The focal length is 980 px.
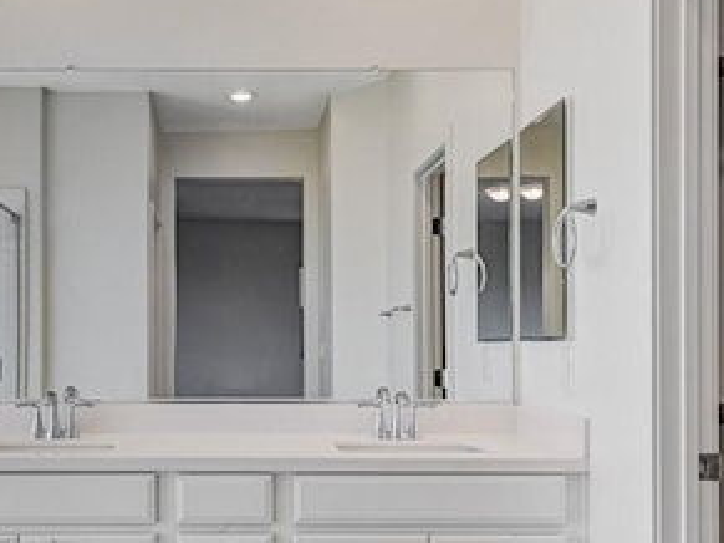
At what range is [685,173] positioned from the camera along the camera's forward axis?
2.04 m

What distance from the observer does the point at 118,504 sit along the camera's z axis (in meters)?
2.24

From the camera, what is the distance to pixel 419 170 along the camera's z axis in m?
3.03

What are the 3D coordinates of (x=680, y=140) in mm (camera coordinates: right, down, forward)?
(612, -249, 2056)

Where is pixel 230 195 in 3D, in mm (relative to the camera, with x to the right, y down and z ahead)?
(-399, -226, 2932)

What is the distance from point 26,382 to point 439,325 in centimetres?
125

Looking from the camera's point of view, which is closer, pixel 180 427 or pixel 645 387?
pixel 645 387

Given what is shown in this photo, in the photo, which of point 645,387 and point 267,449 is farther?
point 267,449

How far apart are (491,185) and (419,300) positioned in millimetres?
401

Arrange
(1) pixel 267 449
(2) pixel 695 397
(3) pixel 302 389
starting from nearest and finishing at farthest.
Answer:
(2) pixel 695 397, (1) pixel 267 449, (3) pixel 302 389

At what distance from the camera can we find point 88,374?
9.24 ft

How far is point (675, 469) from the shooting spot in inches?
79.0

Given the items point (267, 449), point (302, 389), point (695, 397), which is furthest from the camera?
point (302, 389)

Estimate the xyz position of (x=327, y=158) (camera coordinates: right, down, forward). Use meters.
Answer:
(-0.11, -0.34, 2.99)

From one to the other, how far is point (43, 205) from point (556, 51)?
150cm

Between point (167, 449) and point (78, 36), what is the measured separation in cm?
130

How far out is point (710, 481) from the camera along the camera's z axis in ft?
6.59

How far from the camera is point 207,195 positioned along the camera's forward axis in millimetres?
2924

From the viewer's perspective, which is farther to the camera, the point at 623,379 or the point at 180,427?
the point at 180,427

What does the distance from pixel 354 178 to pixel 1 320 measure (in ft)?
3.75

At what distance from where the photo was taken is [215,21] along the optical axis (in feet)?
9.68

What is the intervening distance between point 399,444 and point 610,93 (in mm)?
1097

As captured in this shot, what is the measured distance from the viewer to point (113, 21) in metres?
2.91
